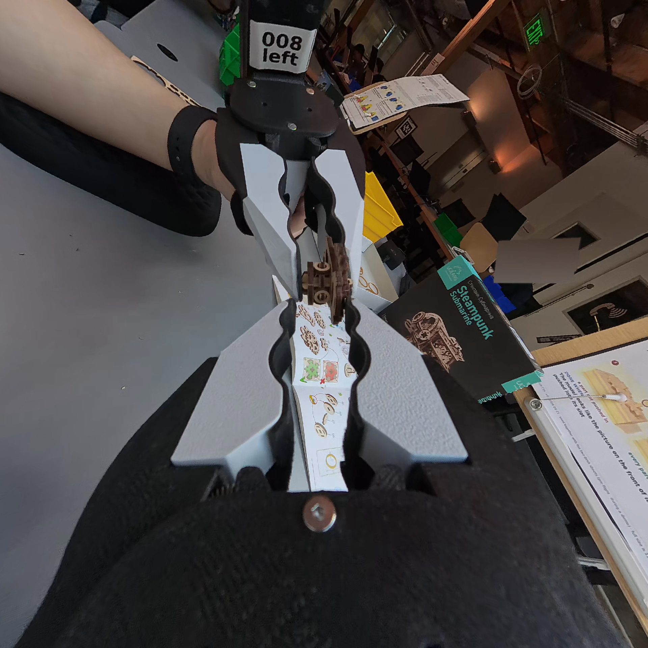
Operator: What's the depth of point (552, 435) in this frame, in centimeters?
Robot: 33.5 centimeters.
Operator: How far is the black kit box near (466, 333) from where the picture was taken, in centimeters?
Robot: 36.8 centimeters.
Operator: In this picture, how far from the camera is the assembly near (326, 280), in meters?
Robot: 0.144 meters.
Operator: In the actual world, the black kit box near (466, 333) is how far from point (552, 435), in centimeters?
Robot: 15.6 centimeters.
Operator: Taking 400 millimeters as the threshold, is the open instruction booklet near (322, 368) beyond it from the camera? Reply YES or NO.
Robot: NO.
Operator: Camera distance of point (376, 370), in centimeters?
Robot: 8.8 centimeters.
